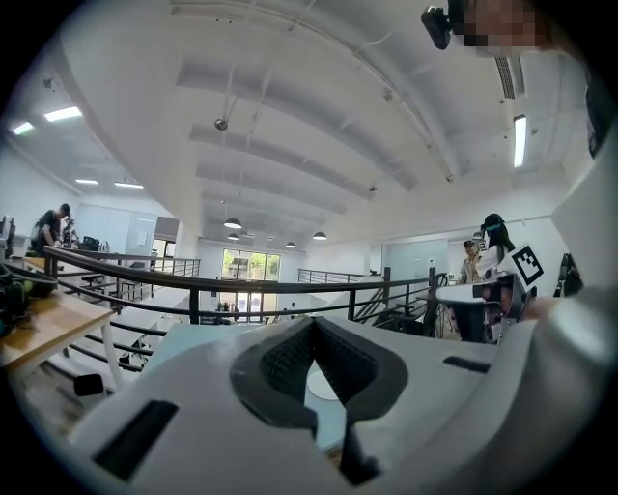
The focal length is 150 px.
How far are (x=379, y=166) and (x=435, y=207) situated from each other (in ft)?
6.58

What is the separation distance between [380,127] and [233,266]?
24.055 feet

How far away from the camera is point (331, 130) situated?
2285 millimetres

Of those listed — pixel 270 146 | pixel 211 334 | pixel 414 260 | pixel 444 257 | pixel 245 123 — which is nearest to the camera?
pixel 211 334

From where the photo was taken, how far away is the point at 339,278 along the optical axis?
19.523 ft

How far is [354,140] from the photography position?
254.5 cm

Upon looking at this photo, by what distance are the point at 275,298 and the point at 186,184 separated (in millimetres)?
6702

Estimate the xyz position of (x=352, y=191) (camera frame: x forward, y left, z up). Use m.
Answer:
(4.548, -1.390, 1.774)

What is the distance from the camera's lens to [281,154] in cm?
325.7

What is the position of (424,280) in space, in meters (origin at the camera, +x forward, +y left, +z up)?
(2.540, -2.356, -0.730)

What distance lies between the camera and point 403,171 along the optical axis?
3.29m

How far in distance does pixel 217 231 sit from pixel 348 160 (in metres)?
6.15

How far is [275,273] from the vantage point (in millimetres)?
7273

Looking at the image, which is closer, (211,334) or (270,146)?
(211,334)

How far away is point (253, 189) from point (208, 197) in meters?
1.98

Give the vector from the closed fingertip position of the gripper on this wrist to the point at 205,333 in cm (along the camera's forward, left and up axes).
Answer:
(50.5, 57.4, -41.7)

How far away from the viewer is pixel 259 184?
4.46 meters

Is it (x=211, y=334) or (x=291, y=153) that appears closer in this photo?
(x=211, y=334)

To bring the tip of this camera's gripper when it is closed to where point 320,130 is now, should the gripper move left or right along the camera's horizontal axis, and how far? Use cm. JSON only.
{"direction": "right", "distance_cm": 16.0}

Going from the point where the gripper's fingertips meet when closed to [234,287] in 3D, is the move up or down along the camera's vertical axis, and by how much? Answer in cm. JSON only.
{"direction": "down", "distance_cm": 23.6}

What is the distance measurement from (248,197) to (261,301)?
5337mm

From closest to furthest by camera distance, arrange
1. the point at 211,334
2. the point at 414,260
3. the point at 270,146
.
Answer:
the point at 211,334, the point at 270,146, the point at 414,260

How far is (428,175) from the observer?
3127mm

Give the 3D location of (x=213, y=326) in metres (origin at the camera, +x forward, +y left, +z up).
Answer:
(0.717, 0.580, -0.484)

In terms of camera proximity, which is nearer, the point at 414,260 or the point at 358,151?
the point at 358,151

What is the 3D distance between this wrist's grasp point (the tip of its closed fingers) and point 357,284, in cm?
154.4

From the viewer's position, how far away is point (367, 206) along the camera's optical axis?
17.027 feet
